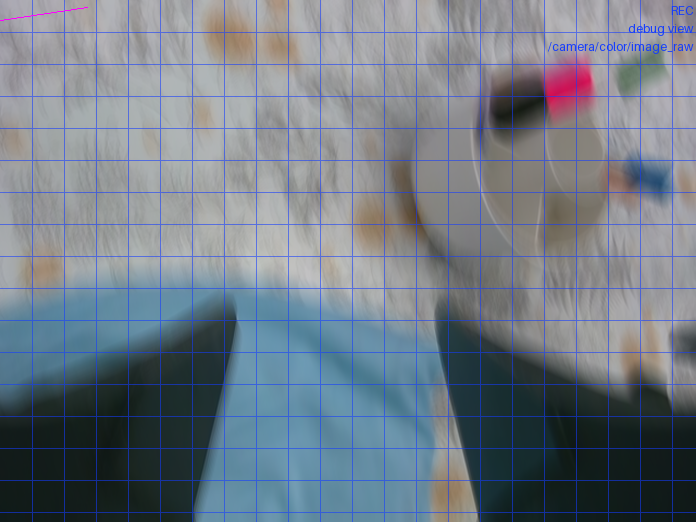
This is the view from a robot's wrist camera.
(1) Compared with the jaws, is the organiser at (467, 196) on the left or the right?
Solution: right
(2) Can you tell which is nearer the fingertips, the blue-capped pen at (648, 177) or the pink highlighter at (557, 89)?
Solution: pink highlighter
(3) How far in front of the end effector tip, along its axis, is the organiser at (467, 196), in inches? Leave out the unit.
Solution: 5.8
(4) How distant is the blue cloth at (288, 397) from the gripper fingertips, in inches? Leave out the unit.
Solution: 6.7
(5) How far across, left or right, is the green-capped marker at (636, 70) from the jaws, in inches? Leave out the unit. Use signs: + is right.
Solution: 8.7
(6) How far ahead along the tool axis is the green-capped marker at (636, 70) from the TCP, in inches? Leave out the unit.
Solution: 9.0
